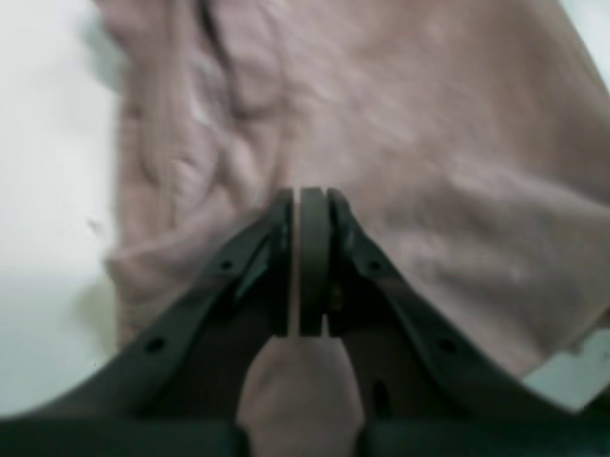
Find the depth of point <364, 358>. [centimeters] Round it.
That's 9 cm.
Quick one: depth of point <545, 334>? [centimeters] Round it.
Roughly 14 cm from the viewpoint.
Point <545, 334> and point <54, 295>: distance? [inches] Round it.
My estimate is 9 in.
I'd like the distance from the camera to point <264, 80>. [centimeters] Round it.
Depth: 16 cm.
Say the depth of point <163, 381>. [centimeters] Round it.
Looks like 5 cm.
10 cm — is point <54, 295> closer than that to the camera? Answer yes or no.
No.
